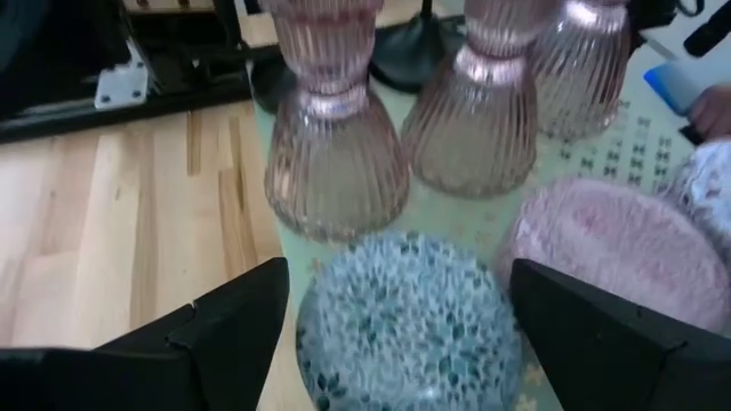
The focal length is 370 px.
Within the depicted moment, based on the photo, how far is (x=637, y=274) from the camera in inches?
4.32

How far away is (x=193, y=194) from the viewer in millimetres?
341

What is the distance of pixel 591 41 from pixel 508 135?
0.067 m

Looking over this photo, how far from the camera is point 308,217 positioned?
157mm

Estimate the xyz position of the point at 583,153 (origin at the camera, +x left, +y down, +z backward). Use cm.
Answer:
(-11.1, -2.9, -19.1)

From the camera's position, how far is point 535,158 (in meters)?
0.181

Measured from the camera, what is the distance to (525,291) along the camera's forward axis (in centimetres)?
9.9

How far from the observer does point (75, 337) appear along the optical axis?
0.875ft

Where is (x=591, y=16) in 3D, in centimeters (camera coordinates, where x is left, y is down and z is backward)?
(-10.3, -8.9, -16.9)

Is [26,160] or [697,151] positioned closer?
[697,151]

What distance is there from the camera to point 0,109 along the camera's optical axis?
0.149 m

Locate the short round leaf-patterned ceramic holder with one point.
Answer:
(406, 319)

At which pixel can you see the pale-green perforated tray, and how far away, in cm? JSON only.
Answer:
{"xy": [624, 148], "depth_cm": 19.2}

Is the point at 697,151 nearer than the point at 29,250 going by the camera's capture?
Yes

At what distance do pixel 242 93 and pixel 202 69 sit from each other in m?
0.050

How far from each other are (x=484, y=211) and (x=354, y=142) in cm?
7.0

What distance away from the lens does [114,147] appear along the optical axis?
373 mm

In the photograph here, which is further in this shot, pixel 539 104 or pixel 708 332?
pixel 539 104

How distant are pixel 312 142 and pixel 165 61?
0.318 metres
